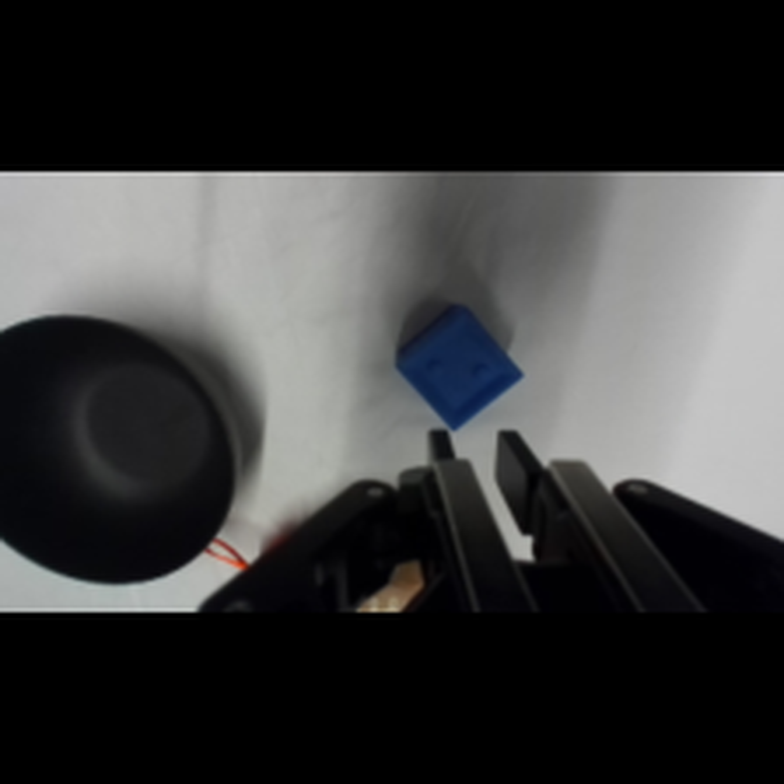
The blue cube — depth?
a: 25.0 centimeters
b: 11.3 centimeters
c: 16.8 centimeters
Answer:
a
